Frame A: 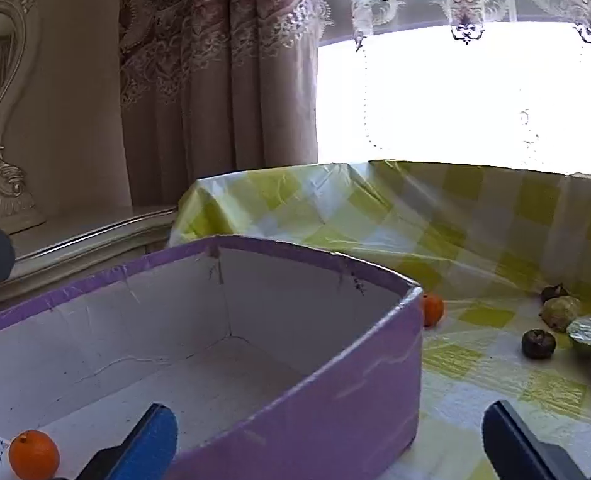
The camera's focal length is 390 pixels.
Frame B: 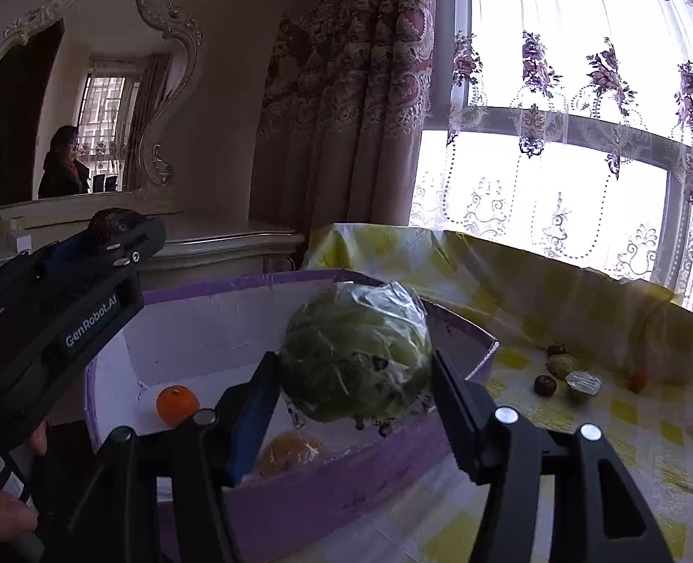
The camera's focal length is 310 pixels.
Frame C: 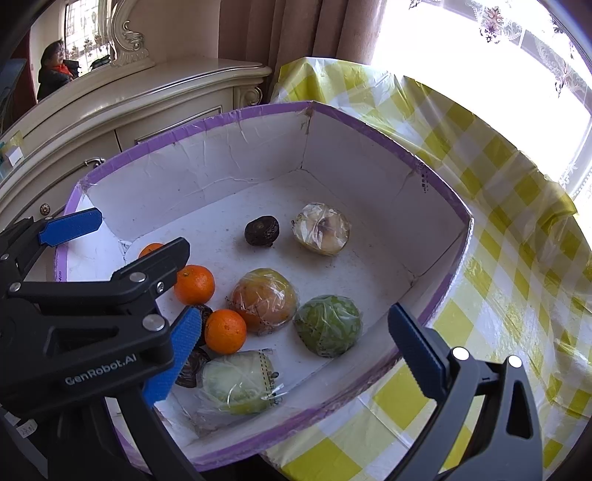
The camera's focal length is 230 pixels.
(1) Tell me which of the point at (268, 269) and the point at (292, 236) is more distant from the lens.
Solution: The point at (292, 236)
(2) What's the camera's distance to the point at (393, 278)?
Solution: Around 9.9 inches
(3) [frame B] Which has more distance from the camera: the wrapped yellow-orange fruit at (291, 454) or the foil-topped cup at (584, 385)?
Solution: The foil-topped cup
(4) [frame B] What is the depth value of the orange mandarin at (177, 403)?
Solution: Around 9.6 inches
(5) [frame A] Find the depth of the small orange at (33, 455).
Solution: Around 8.2 inches
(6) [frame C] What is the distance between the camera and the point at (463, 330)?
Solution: Around 8.6 inches
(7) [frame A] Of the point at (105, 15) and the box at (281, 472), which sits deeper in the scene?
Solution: The point at (105, 15)
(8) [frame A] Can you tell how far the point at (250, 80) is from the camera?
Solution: Around 22.6 inches
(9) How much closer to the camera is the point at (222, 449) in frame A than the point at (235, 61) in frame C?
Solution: 12.3 inches
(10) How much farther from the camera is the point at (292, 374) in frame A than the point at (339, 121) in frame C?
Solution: 3.5 inches
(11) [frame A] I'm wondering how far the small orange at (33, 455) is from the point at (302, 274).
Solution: Around 10.6 inches
